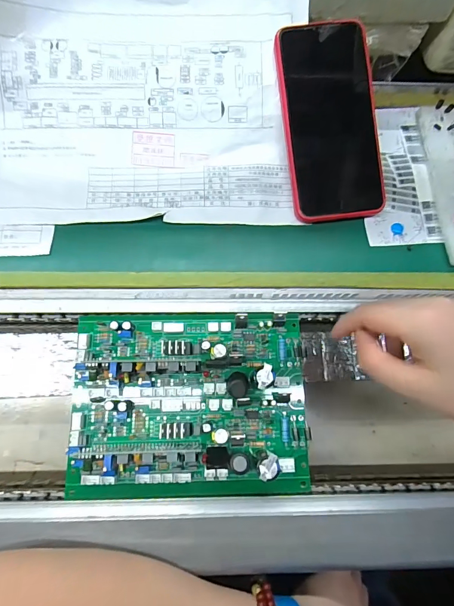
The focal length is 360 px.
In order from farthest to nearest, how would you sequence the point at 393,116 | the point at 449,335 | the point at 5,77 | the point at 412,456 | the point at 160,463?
1. the point at 412,456
2. the point at 393,116
3. the point at 5,77
4. the point at 160,463
5. the point at 449,335

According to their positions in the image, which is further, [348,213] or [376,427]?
[376,427]

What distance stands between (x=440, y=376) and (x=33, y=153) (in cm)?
35.0

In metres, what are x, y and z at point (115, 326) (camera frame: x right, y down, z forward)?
(-0.086, 0.018, 0.278)

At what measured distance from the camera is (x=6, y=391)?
370mm

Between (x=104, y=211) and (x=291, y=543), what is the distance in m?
0.293

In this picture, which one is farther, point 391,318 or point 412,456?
point 412,456

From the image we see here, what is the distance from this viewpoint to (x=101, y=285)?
0.922 ft

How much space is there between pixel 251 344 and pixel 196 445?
0.287ft

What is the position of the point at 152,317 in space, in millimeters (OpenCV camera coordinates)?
(-62, 12, 296)

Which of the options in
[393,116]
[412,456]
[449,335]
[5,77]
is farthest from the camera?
[412,456]

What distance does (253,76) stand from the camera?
310mm

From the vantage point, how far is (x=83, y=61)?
30.5 cm

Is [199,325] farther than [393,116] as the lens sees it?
No

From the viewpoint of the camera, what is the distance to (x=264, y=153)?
0.318m

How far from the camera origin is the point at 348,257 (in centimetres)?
30.4

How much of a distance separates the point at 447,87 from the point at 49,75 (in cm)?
35.3

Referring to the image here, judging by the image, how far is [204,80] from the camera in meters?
0.307

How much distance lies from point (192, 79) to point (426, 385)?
29.5cm

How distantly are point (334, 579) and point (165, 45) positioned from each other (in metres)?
0.462

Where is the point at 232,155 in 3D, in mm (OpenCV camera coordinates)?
(4, -130, 317)

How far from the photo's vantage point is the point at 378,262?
0.991 feet

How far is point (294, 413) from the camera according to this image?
0.917 feet
